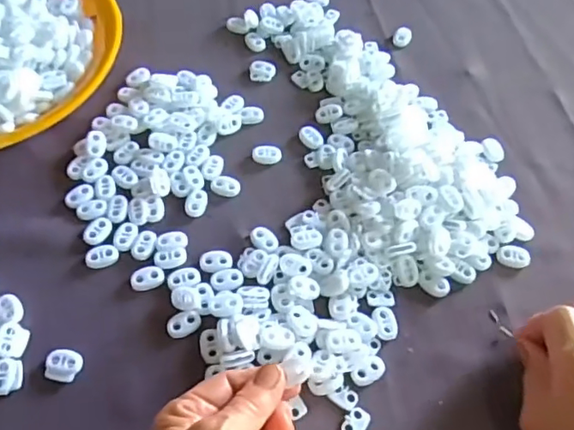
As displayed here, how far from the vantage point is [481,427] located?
13.52 inches

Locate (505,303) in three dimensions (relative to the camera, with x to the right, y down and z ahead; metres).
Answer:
(0.151, 0.061, 0.389)

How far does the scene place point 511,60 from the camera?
1.730ft

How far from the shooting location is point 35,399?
331 millimetres

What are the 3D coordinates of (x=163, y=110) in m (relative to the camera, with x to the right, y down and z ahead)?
(-0.101, -0.086, 0.449)

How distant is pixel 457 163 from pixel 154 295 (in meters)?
0.248

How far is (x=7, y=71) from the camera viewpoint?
42.3 centimetres

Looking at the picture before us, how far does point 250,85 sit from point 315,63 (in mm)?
62

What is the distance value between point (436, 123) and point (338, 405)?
24.9 cm

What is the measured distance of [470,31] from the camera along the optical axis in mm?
545

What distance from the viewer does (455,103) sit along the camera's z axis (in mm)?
487

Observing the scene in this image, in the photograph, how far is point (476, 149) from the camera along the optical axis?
1.484ft

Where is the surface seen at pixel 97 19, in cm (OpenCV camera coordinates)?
(-16.7, -17.2, 47.9)

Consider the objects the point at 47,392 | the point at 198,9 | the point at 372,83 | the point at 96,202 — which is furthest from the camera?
the point at 198,9

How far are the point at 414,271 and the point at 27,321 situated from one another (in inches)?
10.34

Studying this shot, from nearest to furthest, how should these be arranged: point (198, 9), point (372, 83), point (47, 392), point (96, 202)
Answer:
point (47, 392), point (96, 202), point (372, 83), point (198, 9)

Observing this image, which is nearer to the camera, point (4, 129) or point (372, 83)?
point (4, 129)

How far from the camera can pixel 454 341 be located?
372 mm

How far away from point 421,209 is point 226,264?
0.145 meters

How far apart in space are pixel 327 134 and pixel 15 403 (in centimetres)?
29.8

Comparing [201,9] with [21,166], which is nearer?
[21,166]

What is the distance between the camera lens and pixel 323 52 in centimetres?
50.7

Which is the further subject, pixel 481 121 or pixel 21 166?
pixel 481 121
